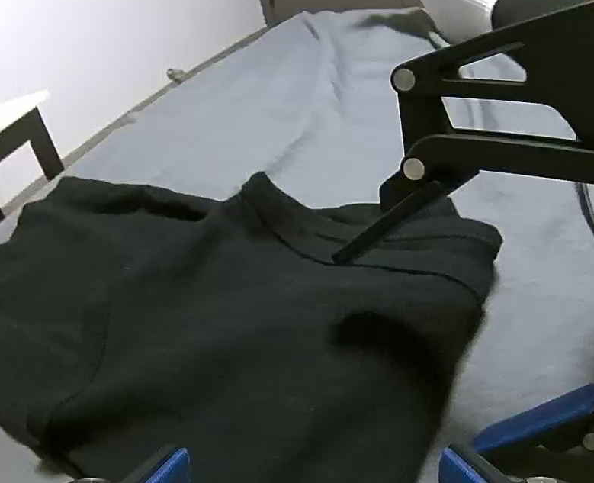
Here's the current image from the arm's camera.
Nearer to camera: pixel [329, 423], or pixel [143, 194]? Format: JSON
Answer:
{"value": "pixel [329, 423]"}
In this image, which is closer: pixel [536, 258] or pixel [320, 215]? Format: JSON
Answer:
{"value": "pixel [536, 258]"}
How far away from the viewer does pixel [312, 420] sit? Measure in mm. Format: JSON
Answer:
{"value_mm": 211}
Guess how far pixel [590, 364] is from the lens. Measure in mm. Format: JSON
Answer:
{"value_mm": 219}
Say the depth of pixel [419, 341]. Measure in mm. Format: JSON
Answer:
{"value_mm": 235}
